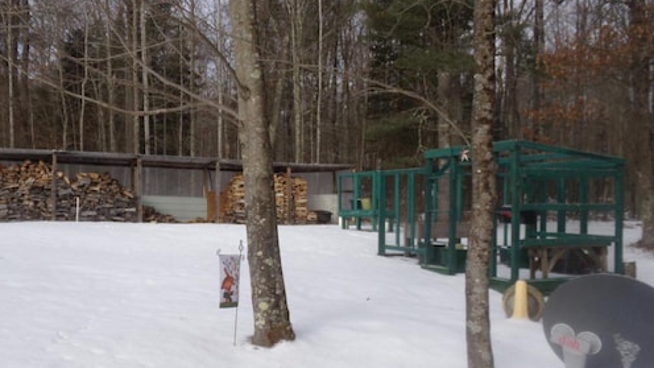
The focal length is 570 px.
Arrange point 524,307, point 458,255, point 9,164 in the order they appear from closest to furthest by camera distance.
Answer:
1. point 524,307
2. point 458,255
3. point 9,164

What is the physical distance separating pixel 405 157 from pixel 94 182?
11964 millimetres

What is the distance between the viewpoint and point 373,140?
2395 centimetres

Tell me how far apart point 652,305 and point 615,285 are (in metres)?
0.15

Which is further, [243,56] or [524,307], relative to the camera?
[524,307]

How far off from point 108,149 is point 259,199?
2401 cm

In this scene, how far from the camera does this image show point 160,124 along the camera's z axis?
28.1 m

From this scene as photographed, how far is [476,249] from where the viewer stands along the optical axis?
173 inches

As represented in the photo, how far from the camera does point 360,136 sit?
29278mm

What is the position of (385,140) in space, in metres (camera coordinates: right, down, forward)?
(2.42, -1.80, 23.92)

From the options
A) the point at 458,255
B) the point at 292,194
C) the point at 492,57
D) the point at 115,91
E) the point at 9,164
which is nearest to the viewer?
the point at 492,57

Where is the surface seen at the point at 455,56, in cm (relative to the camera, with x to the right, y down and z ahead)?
(316, -315, 1437)

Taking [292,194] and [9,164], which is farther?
[292,194]

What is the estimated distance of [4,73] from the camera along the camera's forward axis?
82.3ft

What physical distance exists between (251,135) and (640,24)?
43.7 ft

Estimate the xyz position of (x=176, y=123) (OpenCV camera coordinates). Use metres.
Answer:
(-7.90, -3.17, 29.45)

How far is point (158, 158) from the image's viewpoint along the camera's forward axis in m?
17.4

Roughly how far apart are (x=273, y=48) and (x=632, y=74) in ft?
32.1

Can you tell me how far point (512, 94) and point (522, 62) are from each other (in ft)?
40.1

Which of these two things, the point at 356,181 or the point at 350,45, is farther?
the point at 350,45

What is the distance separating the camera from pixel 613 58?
14.9 meters

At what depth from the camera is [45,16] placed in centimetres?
539

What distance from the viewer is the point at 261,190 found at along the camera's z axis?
206 inches
